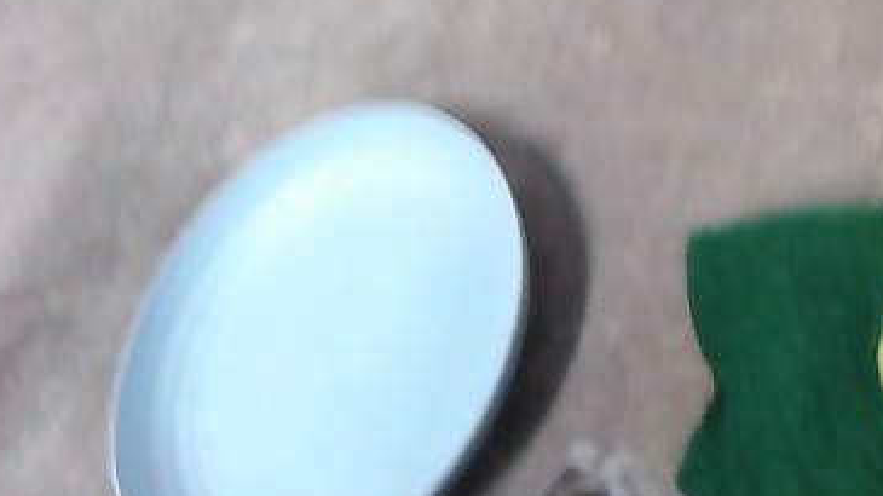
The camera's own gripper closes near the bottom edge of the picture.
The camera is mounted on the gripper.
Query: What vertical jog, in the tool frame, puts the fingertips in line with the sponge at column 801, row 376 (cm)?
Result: 6.4 centimeters down
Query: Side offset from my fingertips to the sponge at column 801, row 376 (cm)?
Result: 5.5 centimeters right
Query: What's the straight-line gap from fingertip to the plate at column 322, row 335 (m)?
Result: Roughly 0.328 meters
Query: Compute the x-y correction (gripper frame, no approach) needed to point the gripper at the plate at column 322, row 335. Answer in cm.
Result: 11.3 centimeters left and 11.1 centimeters down
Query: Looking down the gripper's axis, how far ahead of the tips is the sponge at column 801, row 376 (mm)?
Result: Roughly 156 millimeters
